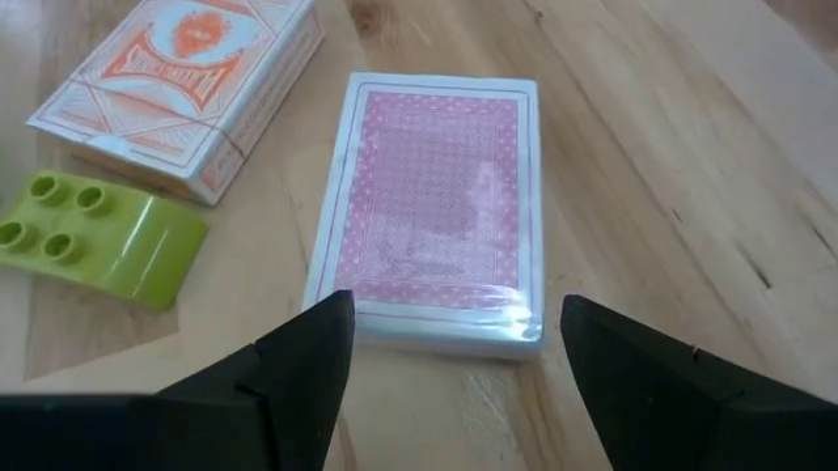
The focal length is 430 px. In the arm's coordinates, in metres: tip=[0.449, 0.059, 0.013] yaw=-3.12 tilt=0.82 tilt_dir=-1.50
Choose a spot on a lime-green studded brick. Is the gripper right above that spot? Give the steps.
Lime-green studded brick: pixel (96, 236)
Going straight down, the gripper lands at: (460, 315)
Error right in the picture ≈ -0.108 m
Error up in the picture ≈ 0.023 m
Picture right, in the arm's axes = (cos(yaw), sin(yaw)) = (cos(-3.12), sin(-3.12)) = (-1.000, -0.022)
Picture up, in the arm's axes = (-sin(yaw), cos(yaw)) = (0.022, -1.000)
Move = error right * picture right + error up * picture up = -0.108 * (-1.000, -0.022) + 0.023 * (0.022, -1.000) = (0.109, -0.021) m
Goal = tip + move = (0.449, 0.059) + (0.109, -0.021) = (0.558, 0.038) m
Length of the move = sqrt(0.109^2 + (-0.021)^2) = 0.111 m
Lined up (within 0.02 m)? 0.111 >= 0.02, so no
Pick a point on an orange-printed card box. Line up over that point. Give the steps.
Orange-printed card box: pixel (183, 80)
Going straight down, the gripper lands at: (460, 315)
Error right in the picture ≈ -0.096 m
Error up in the picture ≈ 0.085 m
Picture right, in the arm's axes = (cos(yaw), sin(yaw)) = (cos(-3.12), sin(-3.12)) = (-1.000, -0.022)
Picture up, in the arm's axes = (-sin(yaw), cos(yaw)) = (0.022, -1.000)
Move = error right * picture right + error up * picture up = -0.096 * (-1.000, -0.022) + 0.085 * (0.022, -1.000) = (0.098, -0.083) m
Goal = tip + move = (0.449, 0.059) + (0.098, -0.083) = (0.547, -0.024) m
Length of the move = sqrt(0.098^2 + (-0.083)^2) = 0.128 m
Lined up before moving (within 0.02 m)? 0.128 >= 0.02, so no
